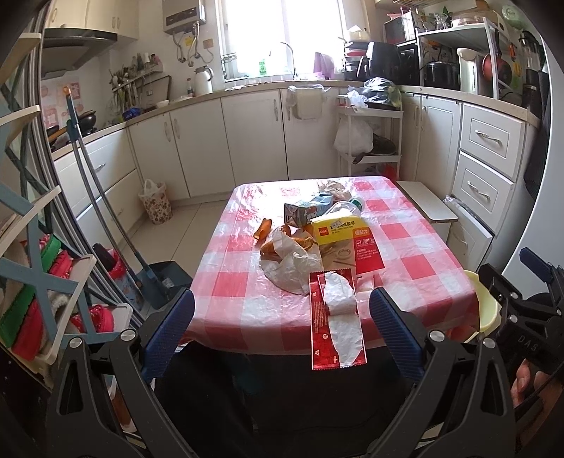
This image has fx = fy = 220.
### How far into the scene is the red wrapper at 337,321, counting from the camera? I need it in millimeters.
266 millimeters.

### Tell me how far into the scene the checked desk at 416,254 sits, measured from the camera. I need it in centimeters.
Approximately 35.5 centimeters.

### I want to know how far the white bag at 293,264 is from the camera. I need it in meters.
That's 0.344 meters.

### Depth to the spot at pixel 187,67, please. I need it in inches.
53.0 inches from the camera.

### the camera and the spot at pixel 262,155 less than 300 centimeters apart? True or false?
True

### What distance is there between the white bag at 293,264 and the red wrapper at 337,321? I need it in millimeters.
About 117 millimeters, straight-line.

